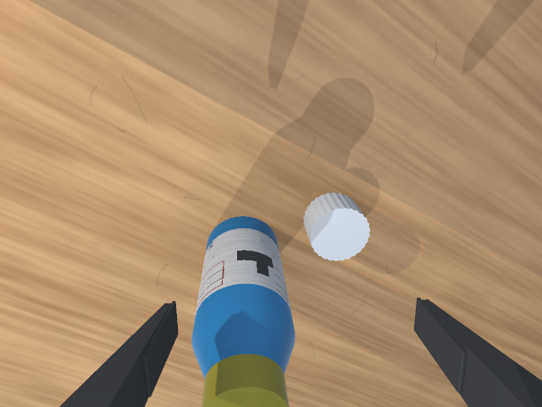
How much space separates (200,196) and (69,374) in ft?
0.56

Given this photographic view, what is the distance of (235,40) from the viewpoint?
16.3 cm

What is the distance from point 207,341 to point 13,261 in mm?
149

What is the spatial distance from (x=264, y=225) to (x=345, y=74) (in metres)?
0.09

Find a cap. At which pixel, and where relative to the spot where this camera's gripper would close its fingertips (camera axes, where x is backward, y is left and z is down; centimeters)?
(335,226), offset (-6.9, -2.7, -2.6)

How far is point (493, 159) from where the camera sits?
201 mm

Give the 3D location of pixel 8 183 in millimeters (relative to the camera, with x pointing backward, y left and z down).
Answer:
(-183, 141, -11)

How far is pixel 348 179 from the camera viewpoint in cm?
19.9

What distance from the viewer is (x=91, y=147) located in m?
0.18

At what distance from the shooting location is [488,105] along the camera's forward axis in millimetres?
187

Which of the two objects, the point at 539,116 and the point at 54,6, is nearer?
the point at 54,6

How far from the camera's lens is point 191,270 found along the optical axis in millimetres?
216

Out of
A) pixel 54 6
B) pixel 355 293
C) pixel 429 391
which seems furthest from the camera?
pixel 429 391

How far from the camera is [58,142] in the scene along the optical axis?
17.6cm

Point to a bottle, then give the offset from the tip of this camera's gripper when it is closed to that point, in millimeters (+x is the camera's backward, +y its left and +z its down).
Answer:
(243, 318), offset (-13, 19, 5)

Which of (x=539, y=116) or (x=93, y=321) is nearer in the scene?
(x=539, y=116)

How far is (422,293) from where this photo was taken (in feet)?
0.79

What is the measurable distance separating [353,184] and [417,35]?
0.270 feet

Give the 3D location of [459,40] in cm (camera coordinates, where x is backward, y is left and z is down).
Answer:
(-17.2, -9.5, -8.2)
